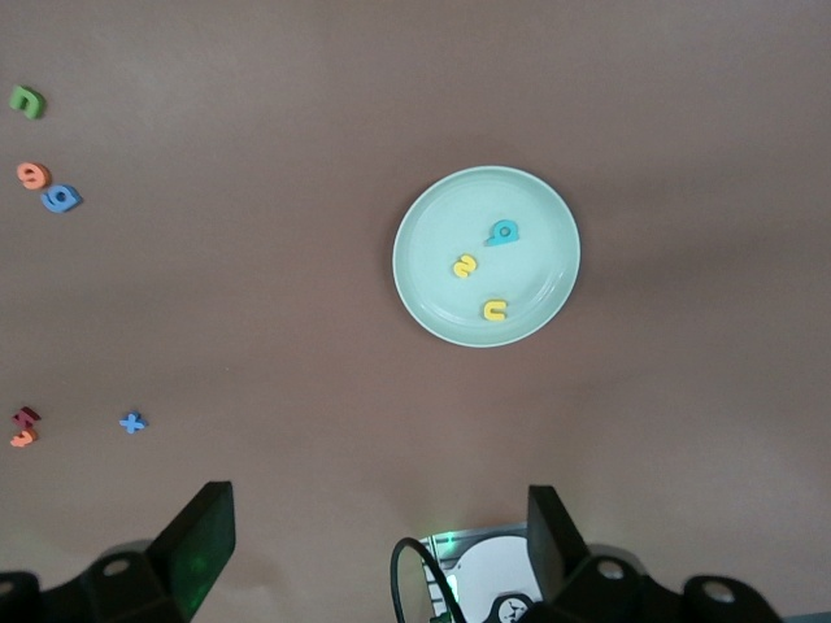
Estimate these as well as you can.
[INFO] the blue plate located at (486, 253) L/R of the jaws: Right
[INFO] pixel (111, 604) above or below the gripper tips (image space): Below
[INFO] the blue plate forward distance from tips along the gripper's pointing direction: 397 millimeters
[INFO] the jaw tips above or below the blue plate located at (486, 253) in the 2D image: Below
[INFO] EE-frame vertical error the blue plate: 80 millimeters up
